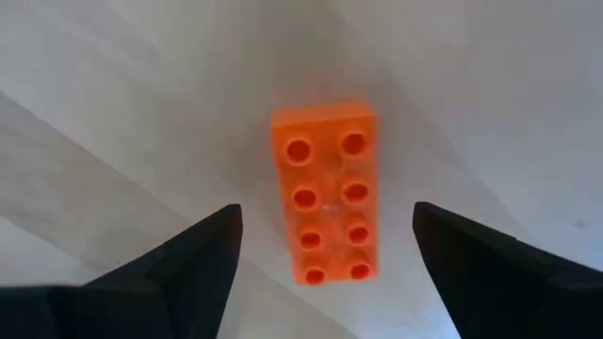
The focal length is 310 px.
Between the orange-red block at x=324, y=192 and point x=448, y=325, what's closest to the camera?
The orange-red block at x=324, y=192.

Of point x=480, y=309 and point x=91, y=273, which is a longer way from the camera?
Point x=91, y=273.

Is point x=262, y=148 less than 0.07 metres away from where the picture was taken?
Nope.

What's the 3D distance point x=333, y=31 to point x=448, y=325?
0.147 metres.

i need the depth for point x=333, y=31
0.094 metres.

